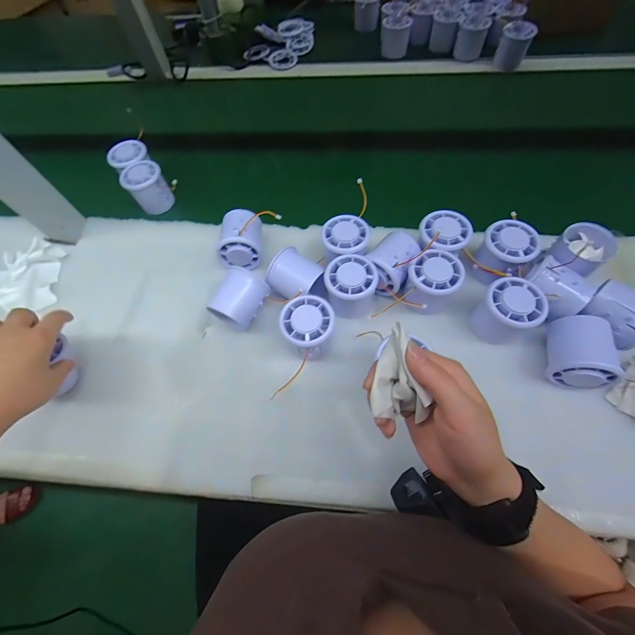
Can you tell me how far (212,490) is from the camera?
1.001 feet

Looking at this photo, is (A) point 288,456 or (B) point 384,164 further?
(B) point 384,164

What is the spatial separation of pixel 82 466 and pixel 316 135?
926 millimetres

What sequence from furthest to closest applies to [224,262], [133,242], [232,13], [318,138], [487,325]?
[318,138]
[232,13]
[133,242]
[224,262]
[487,325]

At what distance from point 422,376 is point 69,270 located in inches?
18.98

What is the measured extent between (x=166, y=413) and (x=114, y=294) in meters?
0.182

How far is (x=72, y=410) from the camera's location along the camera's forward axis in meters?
0.338

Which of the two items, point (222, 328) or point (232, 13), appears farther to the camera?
point (232, 13)

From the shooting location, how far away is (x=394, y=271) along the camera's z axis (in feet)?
1.116

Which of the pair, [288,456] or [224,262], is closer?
[288,456]

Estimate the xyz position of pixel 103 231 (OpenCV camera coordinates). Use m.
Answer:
(-0.314, -0.126, 0.459)

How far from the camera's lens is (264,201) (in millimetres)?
1042

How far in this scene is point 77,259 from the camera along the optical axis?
1.444ft

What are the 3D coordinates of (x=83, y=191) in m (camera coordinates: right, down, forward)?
(-0.444, -0.240, 0.595)

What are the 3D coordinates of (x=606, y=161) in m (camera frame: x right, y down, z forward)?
(0.826, -0.447, 0.897)

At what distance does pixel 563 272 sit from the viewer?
1.069 ft

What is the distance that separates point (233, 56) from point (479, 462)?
84.5cm

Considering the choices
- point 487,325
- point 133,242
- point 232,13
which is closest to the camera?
point 487,325

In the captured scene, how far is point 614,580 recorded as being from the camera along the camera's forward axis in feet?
0.806

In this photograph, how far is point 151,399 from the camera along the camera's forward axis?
0.345 m

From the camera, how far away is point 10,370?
0.816ft

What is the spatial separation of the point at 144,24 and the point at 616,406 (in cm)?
93.4

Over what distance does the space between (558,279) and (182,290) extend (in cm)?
42.9
